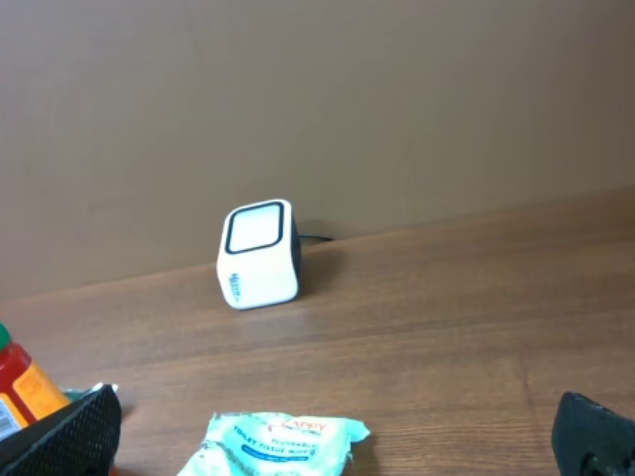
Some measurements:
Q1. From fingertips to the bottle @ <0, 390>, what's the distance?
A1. It's 267 millimetres.

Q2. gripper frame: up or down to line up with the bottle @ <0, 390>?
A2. Move down.

